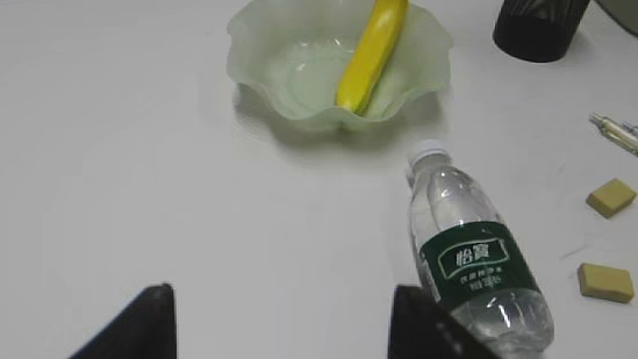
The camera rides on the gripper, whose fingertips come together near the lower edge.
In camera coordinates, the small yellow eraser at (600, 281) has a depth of 15.9 in.
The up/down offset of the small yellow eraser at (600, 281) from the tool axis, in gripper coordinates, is 5.5 in down.
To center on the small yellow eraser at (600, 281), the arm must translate right.
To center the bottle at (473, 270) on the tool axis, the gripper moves 4.9 in right and 4.4 in down.
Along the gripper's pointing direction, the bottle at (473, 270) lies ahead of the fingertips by 8.6 in.
